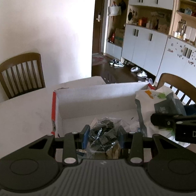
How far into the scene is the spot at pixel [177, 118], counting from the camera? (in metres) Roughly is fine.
0.10 metres
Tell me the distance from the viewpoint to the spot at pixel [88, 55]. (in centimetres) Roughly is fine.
121 centimetres
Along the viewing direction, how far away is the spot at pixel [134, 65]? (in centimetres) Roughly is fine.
240 centimetres
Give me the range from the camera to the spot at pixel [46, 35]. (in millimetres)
835 millimetres
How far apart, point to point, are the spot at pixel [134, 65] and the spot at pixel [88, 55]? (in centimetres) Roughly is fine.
154 centimetres
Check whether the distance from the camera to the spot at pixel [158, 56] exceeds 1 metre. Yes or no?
Yes
